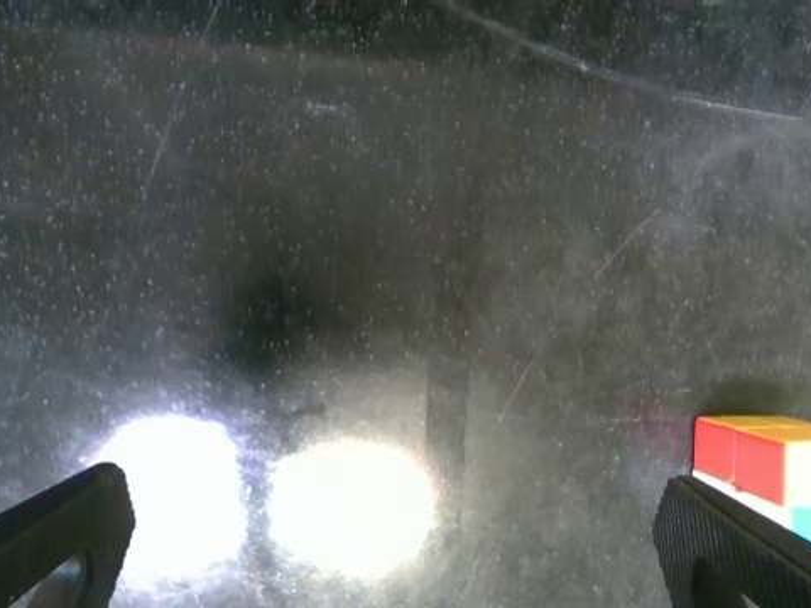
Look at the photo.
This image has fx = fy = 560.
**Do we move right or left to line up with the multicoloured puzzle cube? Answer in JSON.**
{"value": "right"}

